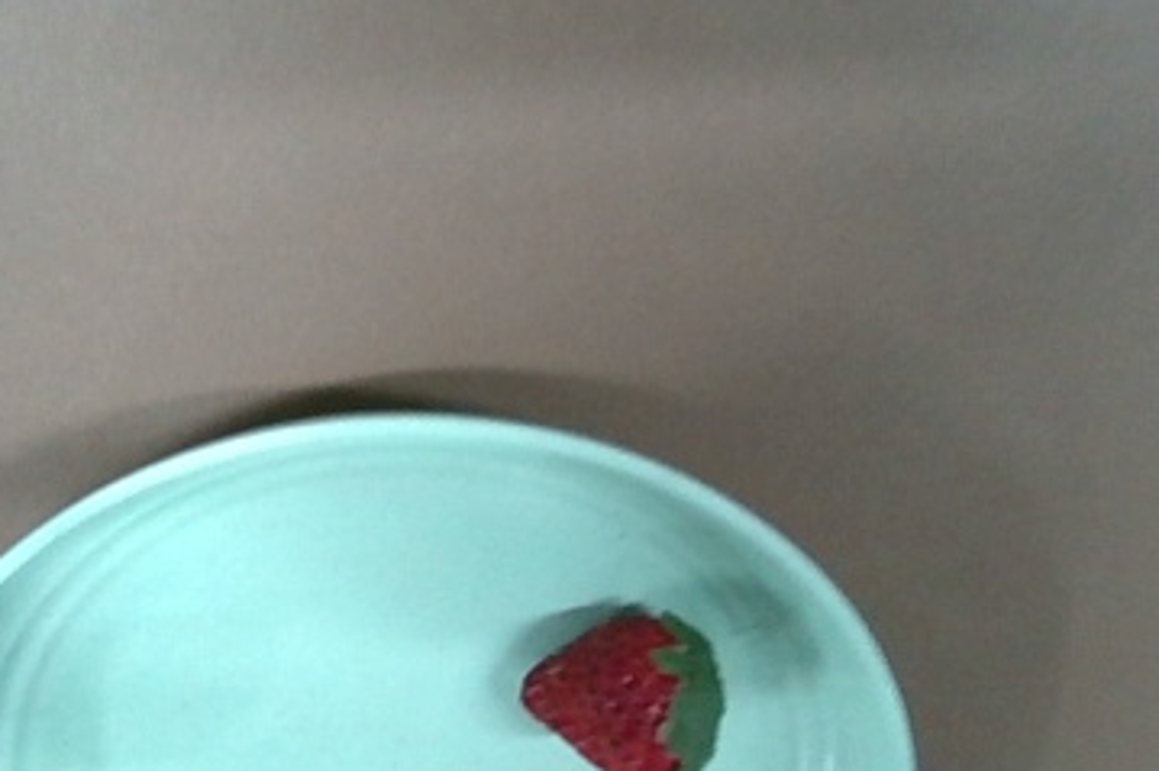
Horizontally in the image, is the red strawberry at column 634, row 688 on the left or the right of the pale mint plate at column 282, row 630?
Right
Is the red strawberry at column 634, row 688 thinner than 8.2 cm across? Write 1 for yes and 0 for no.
1
